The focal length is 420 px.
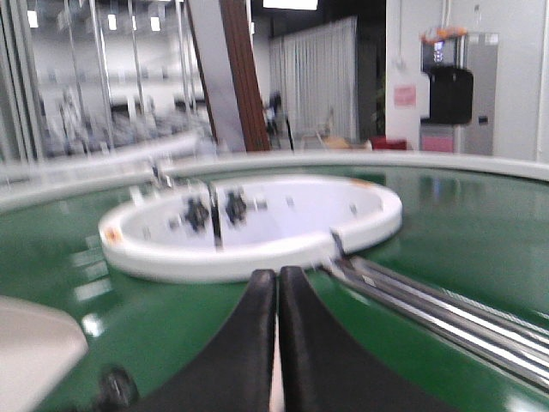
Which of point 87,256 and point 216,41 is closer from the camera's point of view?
point 87,256

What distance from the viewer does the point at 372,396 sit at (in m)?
0.066

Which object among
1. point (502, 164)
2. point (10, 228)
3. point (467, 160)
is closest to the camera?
point (10, 228)

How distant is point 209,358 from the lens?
0.078 m

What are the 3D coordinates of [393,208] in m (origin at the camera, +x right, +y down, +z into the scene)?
(0.240, 0.034, 0.854)

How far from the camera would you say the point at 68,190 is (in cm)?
139.2

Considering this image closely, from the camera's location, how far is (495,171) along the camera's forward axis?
130.6cm

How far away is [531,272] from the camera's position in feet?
2.041

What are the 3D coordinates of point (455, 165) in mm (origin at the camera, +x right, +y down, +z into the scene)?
(610, -87, 1426)

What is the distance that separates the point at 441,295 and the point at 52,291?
57.7cm

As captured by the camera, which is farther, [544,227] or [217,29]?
[217,29]

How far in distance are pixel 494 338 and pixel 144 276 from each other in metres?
0.504

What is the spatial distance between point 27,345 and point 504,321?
22.25 inches

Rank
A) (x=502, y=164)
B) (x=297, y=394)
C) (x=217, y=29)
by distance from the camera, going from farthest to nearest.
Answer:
(x=217, y=29), (x=502, y=164), (x=297, y=394)

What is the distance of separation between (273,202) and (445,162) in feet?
2.140

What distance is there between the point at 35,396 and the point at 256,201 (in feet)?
2.691

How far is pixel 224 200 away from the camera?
3.840 ft

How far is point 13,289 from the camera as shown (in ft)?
2.225

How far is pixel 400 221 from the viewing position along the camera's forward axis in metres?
0.838

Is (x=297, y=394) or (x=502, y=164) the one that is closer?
(x=297, y=394)

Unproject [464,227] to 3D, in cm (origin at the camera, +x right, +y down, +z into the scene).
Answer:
(37.4, 7.2, 83.5)

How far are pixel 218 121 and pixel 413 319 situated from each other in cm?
207.5

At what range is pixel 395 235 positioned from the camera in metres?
0.826
